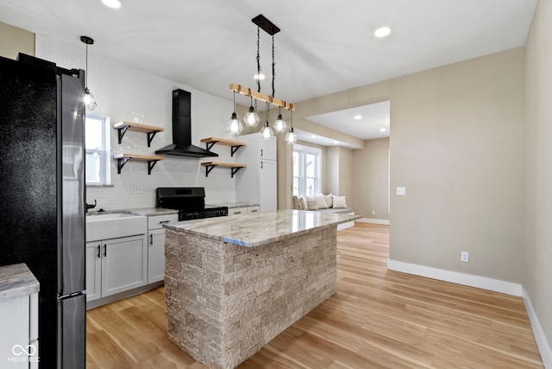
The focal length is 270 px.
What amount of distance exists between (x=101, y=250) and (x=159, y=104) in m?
2.09

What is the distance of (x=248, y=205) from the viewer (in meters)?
4.37

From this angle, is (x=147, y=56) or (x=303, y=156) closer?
(x=147, y=56)

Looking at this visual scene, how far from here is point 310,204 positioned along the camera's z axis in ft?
23.8

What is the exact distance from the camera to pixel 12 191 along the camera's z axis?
1007 millimetres

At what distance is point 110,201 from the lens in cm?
325

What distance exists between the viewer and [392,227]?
379 centimetres

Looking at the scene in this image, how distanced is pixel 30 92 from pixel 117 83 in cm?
261

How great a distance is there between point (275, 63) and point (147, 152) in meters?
2.04

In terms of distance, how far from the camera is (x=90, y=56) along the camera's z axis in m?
3.05

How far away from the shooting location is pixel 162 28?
2590 mm

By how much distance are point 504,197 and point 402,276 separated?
1473 mm

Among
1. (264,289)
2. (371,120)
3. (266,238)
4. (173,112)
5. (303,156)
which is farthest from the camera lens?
(303,156)

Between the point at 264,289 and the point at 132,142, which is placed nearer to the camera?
the point at 264,289

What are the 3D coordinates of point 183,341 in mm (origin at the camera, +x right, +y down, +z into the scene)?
(-674, 1141, 1966)

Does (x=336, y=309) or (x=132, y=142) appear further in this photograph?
(x=132, y=142)

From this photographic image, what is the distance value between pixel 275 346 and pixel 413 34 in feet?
10.1

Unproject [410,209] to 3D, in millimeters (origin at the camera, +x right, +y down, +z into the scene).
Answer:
(1814, 338, 3658)

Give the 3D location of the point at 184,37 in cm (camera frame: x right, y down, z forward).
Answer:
(-94, -149, 275)

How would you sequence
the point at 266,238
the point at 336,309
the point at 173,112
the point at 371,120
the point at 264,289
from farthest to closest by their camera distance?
the point at 371,120
the point at 173,112
the point at 336,309
the point at 264,289
the point at 266,238

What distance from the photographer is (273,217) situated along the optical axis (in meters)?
2.60

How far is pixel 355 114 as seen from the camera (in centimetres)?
567

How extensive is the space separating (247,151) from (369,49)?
2.52m
